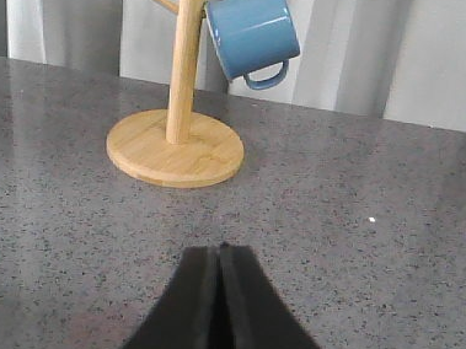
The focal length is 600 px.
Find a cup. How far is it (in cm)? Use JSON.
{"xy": [251, 23], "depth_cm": 49.4}
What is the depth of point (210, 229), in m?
0.480
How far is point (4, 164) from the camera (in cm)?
52.5
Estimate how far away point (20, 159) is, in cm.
53.3
